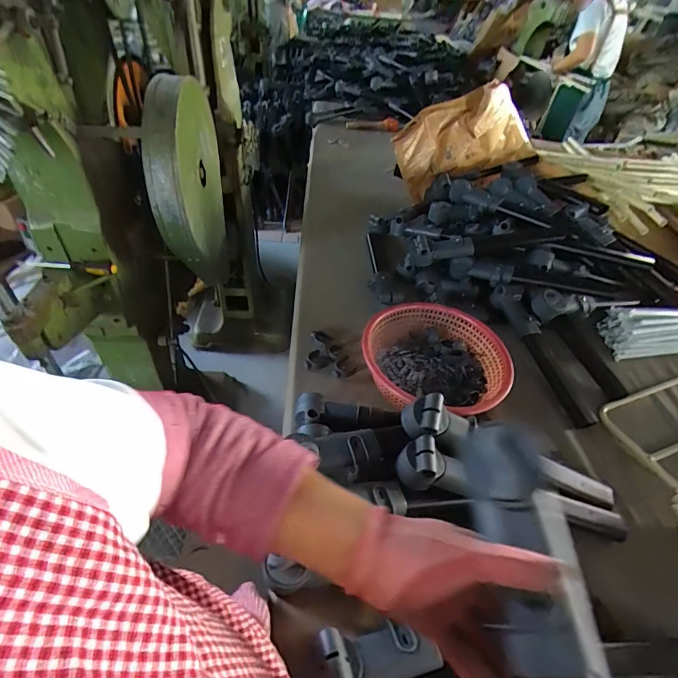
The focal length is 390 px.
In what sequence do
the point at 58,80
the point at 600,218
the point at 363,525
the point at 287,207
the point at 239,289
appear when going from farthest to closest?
the point at 287,207 > the point at 239,289 > the point at 600,218 > the point at 58,80 > the point at 363,525

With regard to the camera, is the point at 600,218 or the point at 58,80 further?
the point at 600,218

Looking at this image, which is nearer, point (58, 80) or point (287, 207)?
point (58, 80)

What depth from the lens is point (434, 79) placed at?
7.386ft

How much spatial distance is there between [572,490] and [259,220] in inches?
99.08

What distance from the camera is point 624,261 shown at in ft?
3.351

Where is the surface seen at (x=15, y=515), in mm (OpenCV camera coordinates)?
(-117, 64, 142)

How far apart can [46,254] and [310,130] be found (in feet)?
5.966

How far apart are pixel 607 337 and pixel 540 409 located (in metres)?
0.346

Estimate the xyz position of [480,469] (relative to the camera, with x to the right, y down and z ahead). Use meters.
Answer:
(0.111, 0.103, 0.309)

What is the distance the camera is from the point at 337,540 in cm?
28.1

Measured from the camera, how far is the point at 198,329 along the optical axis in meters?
1.892

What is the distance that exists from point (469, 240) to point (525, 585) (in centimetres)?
92.7

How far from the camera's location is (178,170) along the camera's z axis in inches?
34.28

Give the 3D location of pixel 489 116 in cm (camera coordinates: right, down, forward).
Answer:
(51.3, -76.1, 133.8)

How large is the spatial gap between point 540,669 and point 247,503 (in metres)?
0.217

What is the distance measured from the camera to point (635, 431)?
0.817 metres

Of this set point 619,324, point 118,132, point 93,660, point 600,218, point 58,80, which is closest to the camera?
point 93,660

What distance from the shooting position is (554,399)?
856 mm

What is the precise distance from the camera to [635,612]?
637 mm

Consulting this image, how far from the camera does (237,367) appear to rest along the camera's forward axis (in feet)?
6.349

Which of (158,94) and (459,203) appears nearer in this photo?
(158,94)

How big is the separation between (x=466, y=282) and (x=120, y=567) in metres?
1.024
